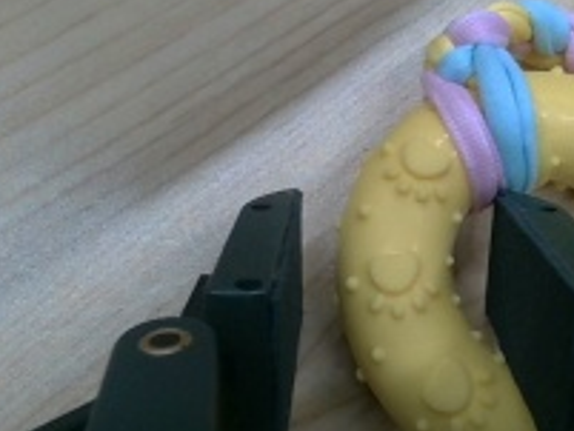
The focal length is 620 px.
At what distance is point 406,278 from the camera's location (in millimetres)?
82

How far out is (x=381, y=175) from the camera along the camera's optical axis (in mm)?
86

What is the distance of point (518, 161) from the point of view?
8.5 cm

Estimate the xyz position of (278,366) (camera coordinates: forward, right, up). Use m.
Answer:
(0.072, -0.001, -0.017)

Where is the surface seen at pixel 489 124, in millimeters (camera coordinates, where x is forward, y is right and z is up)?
(84, 28, 13)

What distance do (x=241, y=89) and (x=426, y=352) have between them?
66mm

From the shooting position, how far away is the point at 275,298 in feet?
0.235

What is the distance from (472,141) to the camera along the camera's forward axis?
85 mm

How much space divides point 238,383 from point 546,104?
0.057 meters

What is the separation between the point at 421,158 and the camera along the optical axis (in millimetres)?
85

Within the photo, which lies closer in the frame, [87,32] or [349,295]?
[349,295]

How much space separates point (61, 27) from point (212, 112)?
0.036 meters

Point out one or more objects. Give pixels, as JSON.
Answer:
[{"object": "yellow ring toy", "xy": [418, 292]}]

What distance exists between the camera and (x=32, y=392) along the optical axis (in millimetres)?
110

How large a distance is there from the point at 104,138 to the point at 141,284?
29mm

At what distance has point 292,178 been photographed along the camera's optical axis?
117 mm

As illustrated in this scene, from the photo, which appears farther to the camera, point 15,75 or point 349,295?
point 15,75
